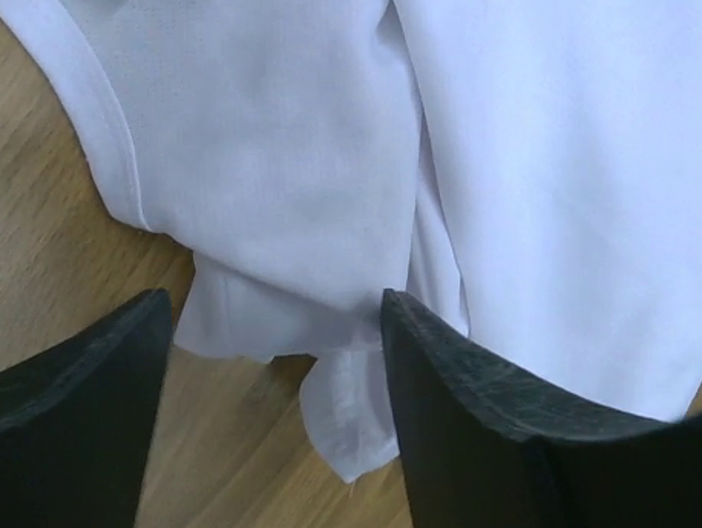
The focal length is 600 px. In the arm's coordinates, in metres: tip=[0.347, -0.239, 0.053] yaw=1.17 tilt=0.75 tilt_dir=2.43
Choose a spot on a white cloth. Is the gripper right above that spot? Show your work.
White cloth: pixel (480, 85)
Where the gripper would land: (268, 293)
Error right in the picture ≈ 0.055 m
Error up in the picture ≈ 0.053 m
Picture right, in the arm's axes = (cos(yaw), sin(yaw)) = (cos(1.17), sin(1.17)) = (0.390, 0.921)
Picture up, in the arm's axes = (-sin(yaw), cos(yaw)) = (-0.921, 0.390)
Move = error right · picture right + error up · picture up = 0.055 · (0.390, 0.921) + 0.053 · (-0.921, 0.390) = (-0.027, 0.071) m
Goal = tip + move = (0.347, -0.239) + (-0.027, 0.071) = (0.320, -0.168) m
Length of the move = √((-0.027)² + 0.071²) = 0.076 m
Lined up (within 0.02 m)? 0.076 ≥ 0.02, so no
